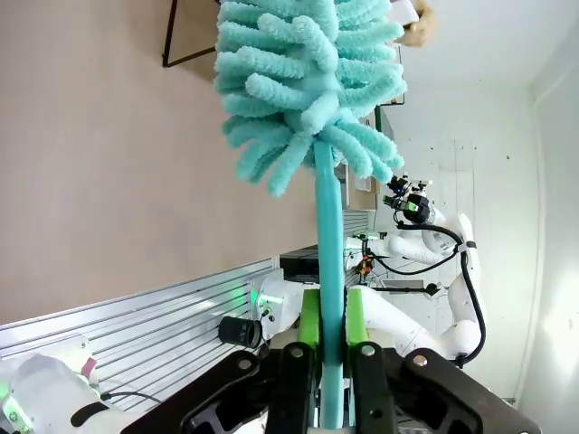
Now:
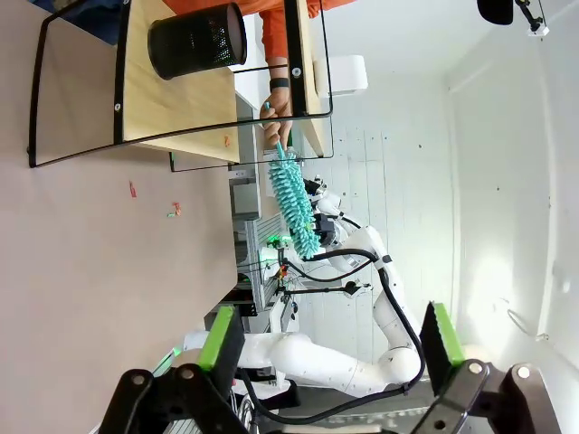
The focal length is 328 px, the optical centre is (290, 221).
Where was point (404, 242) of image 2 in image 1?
[489, 255]
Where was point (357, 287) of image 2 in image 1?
[438, 289]
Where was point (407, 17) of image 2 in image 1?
[488, 24]
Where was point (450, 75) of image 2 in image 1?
[536, 86]
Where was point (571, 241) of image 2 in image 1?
out of view
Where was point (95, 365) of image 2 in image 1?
[181, 233]
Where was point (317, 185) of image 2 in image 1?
[405, 182]
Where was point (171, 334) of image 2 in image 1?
[252, 248]
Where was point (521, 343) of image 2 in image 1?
out of view
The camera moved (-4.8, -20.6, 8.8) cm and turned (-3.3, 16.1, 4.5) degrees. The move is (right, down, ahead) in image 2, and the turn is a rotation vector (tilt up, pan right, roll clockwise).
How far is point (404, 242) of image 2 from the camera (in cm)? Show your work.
In image 1: (489, 255)
Lens distortion: too large to triangulate
Depth ≈ 369.2 cm
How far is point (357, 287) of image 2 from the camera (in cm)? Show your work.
In image 1: (438, 289)
Lens distortion: too large to triangulate
Depth ≈ 256.7 cm
